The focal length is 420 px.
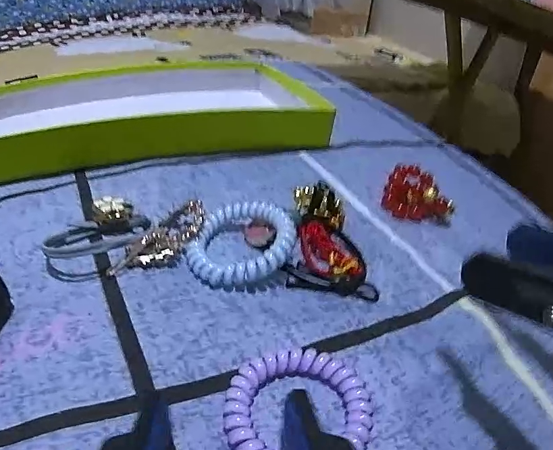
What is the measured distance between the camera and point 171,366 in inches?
5.43

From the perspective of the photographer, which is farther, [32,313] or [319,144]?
[319,144]

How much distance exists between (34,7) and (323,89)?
1.218 m

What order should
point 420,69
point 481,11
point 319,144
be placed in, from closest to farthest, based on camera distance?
point 319,144
point 481,11
point 420,69

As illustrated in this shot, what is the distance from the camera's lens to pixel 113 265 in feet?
0.574

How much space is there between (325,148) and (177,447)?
25.6cm

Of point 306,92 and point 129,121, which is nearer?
point 129,121

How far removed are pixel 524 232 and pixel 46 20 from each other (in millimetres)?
1513

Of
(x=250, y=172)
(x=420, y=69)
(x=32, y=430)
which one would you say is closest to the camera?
(x=32, y=430)

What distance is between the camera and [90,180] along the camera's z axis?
0.779 feet

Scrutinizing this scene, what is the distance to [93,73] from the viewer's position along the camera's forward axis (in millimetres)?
351

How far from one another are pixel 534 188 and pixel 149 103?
1.188 meters

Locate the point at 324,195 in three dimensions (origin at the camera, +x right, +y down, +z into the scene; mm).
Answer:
(26, -16, 227)

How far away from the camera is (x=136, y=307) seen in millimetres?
158

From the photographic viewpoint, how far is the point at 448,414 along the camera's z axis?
0.452ft

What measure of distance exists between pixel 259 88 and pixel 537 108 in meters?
1.106

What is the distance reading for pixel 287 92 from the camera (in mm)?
376

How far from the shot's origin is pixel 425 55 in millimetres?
1338

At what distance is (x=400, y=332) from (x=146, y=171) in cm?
17.7

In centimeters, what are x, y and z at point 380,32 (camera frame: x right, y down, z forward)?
(41.4, -75.2, 145.8)

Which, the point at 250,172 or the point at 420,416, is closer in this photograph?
the point at 420,416

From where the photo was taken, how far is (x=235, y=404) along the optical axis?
126mm

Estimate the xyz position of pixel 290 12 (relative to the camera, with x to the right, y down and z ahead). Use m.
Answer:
(0.070, -0.765, 1.354)
